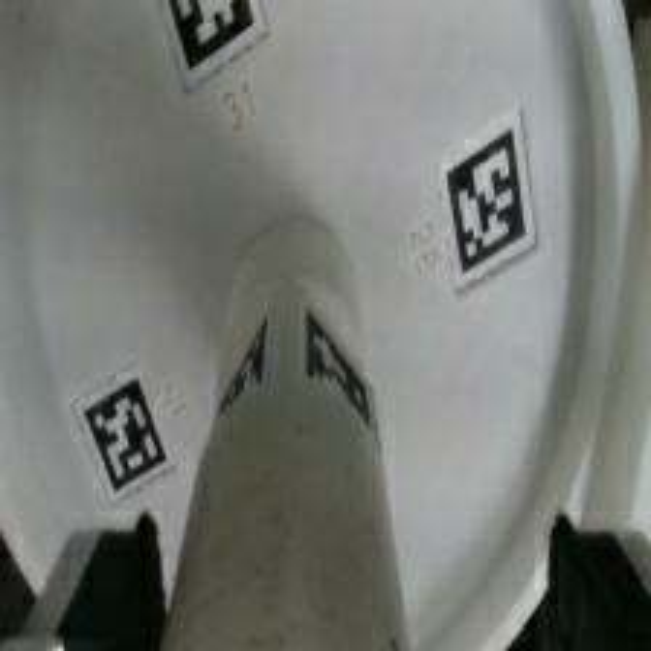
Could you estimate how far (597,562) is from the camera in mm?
77

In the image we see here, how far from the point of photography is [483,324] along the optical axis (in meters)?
0.15

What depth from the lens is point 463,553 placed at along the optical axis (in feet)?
0.58

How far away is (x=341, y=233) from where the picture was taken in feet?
0.47

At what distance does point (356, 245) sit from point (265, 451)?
72mm

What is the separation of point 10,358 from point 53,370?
0.01 meters

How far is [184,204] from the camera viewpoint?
139mm

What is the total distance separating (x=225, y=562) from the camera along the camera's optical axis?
0.227ft

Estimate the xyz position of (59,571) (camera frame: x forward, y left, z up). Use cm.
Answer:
(7.3, 4.3, -2.2)

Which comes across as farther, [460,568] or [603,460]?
[460,568]

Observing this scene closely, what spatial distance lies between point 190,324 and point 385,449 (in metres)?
0.07

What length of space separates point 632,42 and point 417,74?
2.49 inches

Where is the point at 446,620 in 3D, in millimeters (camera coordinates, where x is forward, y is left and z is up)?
(185, -46, -68)

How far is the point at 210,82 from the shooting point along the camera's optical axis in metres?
0.13

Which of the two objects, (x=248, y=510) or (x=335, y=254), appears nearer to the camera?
(x=248, y=510)

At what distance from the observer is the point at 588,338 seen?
0.15 meters

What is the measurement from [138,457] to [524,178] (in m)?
0.14

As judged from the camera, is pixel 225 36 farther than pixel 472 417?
No

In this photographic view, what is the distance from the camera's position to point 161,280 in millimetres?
145

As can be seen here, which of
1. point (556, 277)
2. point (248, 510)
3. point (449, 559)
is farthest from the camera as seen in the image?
point (449, 559)

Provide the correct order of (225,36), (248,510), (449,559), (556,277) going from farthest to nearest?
(449,559) > (556,277) > (225,36) > (248,510)

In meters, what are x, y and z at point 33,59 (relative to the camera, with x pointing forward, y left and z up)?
(0.127, 0.082, 0.041)

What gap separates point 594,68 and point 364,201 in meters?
0.07
